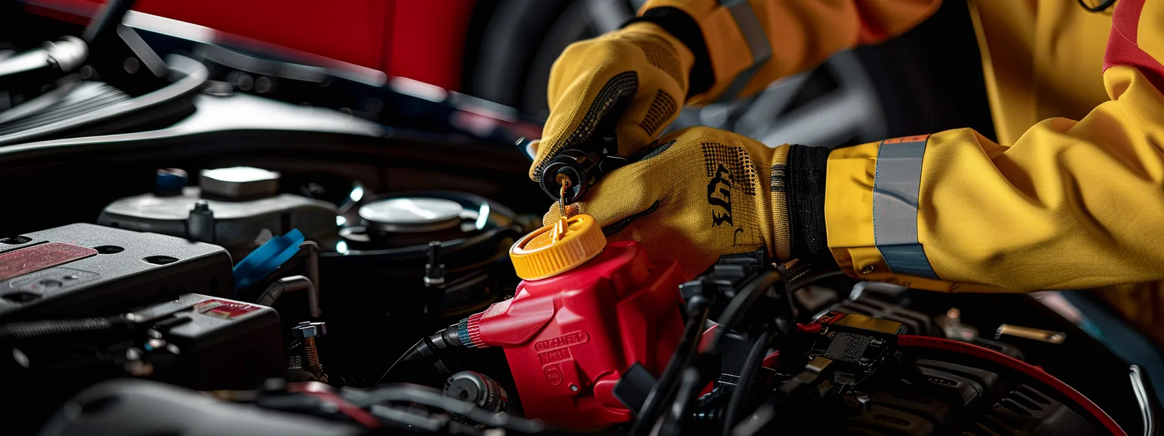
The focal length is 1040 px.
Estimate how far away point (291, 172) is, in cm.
92.9
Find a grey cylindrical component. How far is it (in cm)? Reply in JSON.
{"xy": [239, 183], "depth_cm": 79.1}
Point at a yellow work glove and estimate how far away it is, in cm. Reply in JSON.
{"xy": [714, 199], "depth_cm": 75.2}
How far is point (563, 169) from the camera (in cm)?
73.0
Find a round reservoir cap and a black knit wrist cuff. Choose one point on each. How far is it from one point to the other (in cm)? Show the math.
Round reservoir cap: pixel (411, 214), depth ≈ 82.4 cm
Black knit wrist cuff: pixel (808, 202), depth ≈ 75.2 cm
Offset across the image ≈ 30.0 cm
Depth offset = 82.4 - 75.2 = 7.2 cm
Straight-line distance = √(offset across the image² + depth offset²) = √(30.0² + 7.2²) = 30.9 cm
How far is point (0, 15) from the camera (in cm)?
97.5
